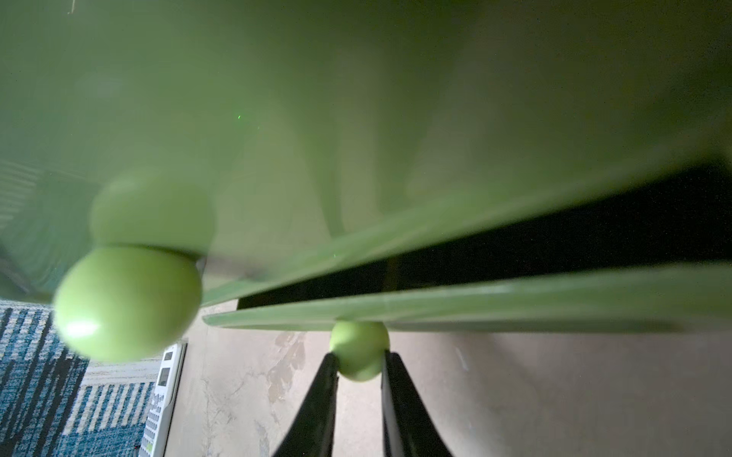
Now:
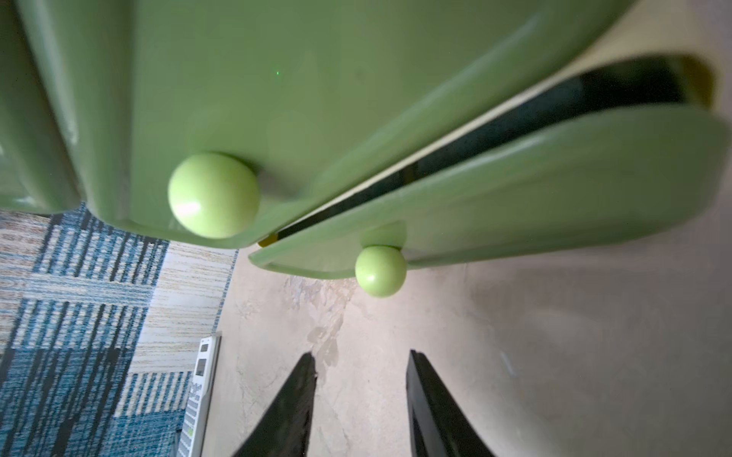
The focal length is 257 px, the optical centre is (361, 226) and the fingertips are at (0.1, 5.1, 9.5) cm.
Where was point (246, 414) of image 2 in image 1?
[210, 424]
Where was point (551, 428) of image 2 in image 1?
[498, 419]
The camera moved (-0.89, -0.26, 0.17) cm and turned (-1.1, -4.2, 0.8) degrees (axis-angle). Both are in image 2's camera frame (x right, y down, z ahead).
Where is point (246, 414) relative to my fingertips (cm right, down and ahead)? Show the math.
Match in image 1: (210, 424)
Lens distortion: small
Corrected for the turn = (210, 424) rotated by (1.1, 4.2, -0.8) degrees = (239, 411)
Disparity in x = 239 - 246 = -7 px, too small to triangulate
Estimated depth ≈ 28.4 cm
Right of the camera ≈ -12.7 cm
Down from the camera ≈ 19.5 cm
From the fingertips = (right, down, depth) - fingertips = (-12.7, 19.5, 28.4) - (0.1, 5.1, 9.5) = (-12.8, 14.4, 18.9) cm
Would closing now pinch that exact spot? no
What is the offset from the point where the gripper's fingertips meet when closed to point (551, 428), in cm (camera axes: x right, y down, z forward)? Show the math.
Match in image 1: (498, 419)
Lens distortion: small
Corrected for the turn = (498, 419) rotated by (1.1, 4.2, -0.8) degrees = (524, 417)
Disparity in x = 524 - 551 = -27 px
Pixels from centre = 524 - 361 = 163 px
Depth = (focal length * move right - pixels from centre * move ahead) / disparity = (257 * (-0.89) - 163 * 0.17) / (-27) = (-228.73 - 27.71) / (-27) = -256.44 / (-27) = 9.5 cm
Right of the camera ≈ 7.1 cm
Down from the camera ≈ 7.0 cm
From the fingertips = (right, down, depth) - fingertips = (7.1, 7.0, 9.5) - (0.1, 5.1, 9.5) = (7.0, 1.9, 0.0) cm
Would closing now pinch that exact spot? no
